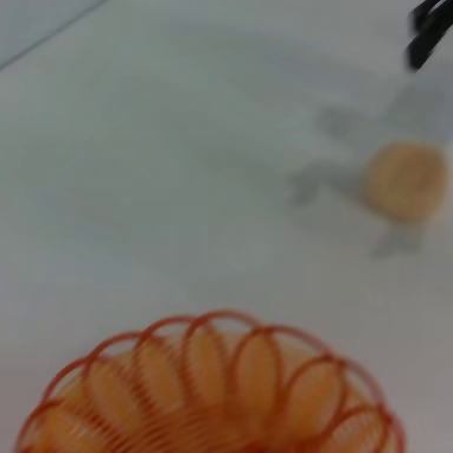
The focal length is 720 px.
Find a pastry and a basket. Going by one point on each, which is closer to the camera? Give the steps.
Pastry: at (404, 182), depth ≈ 53.6 cm
Basket: at (215, 395), depth ≈ 38.8 cm
Compare the depths: 38.8 < 53.6
Closer: basket
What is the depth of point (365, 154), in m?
0.619
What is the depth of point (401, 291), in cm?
49.1
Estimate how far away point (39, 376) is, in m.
0.409
